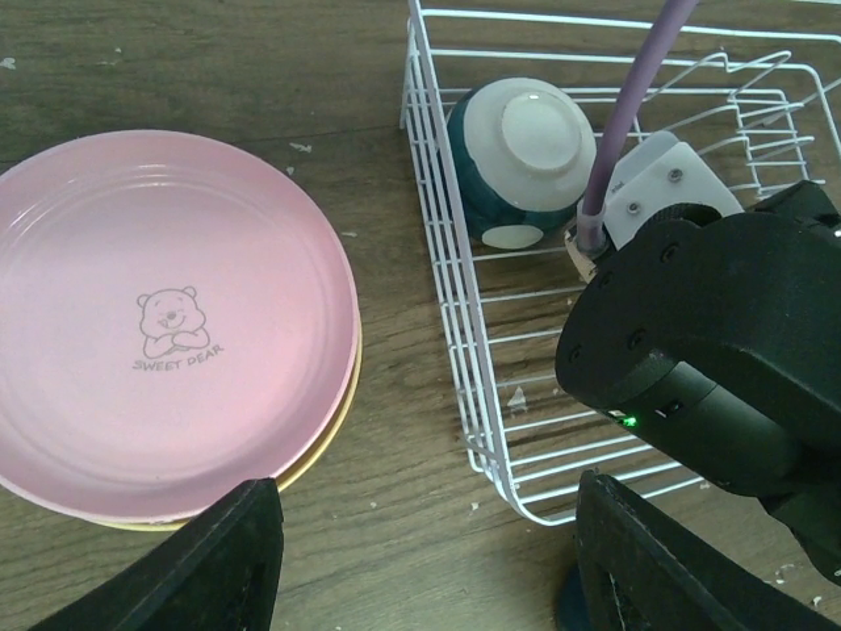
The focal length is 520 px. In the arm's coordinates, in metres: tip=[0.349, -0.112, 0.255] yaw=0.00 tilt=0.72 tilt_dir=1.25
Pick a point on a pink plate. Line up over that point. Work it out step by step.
Pink plate: pixel (179, 312)
Spot straight below the gripper: (326, 463)
Offset right in the picture ≈ -0.087 m
Offset up in the picture ≈ 0.082 m
Picture right, in the arm's axes = (cos(yaw), sin(yaw)) = (cos(0.00), sin(0.00)) = (1.000, 0.000)
Picture up, in the arm's axes = (-sin(yaw), cos(yaw)) = (0.000, 1.000)
Move = offset right × picture right + offset up × picture up = -0.087 × (1.000, 0.000) + 0.082 × (0.000, 1.000) = (-0.087, 0.082) m
New position = tip + move = (0.349, -0.112) + (-0.087, 0.082) = (0.262, -0.030) m
Distance to move = √((-0.087)² + 0.082²) = 0.120 m
Already lined up (within 0.02 m)? 0.120 ≥ 0.02, so no
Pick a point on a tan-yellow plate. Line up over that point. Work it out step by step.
Tan-yellow plate: pixel (310, 456)
Spot straight below the gripper: (326, 463)
Offset right in the picture ≈ -0.012 m
Offset up in the picture ≈ 0.005 m
Picture right, in the arm's axes = (cos(yaw), sin(yaw)) = (cos(0.00), sin(0.00)) = (1.000, 0.000)
Picture up, in the arm's axes = (-sin(yaw), cos(yaw)) = (0.000, 1.000)
Move = offset right × picture right + offset up × picture up = -0.012 × (1.000, 0.000) + 0.005 × (0.000, 1.000) = (-0.012, 0.005) m
New position = tip + move = (0.349, -0.112) + (-0.012, 0.005) = (0.337, -0.107) m
Distance to move = √((-0.012)² + 0.005²) = 0.013 m
Already lined up (within 0.02 m)? 0.013 < 0.02, so yes
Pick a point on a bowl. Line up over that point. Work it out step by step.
Bowl: pixel (521, 137)
Spot straight below the gripper: (326, 463)
Offset right in the picture ≈ 0.104 m
Offset up in the picture ≈ 0.195 m
Picture right, in the arm's axes = (cos(yaw), sin(yaw)) = (cos(0.00), sin(0.00)) = (1.000, 0.000)
Picture up, in the arm's axes = (-sin(yaw), cos(yaw)) = (0.000, 1.000)
Move = offset right × picture right + offset up × picture up = 0.104 × (1.000, 0.000) + 0.195 × (0.000, 1.000) = (0.104, 0.195) m
New position = tip + move = (0.349, -0.112) + (0.104, 0.195) = (0.453, 0.083) m
Distance to move = √(0.104² + 0.195²) = 0.221 m
Already lined up (within 0.02 m)? 0.221 ≥ 0.02, so no
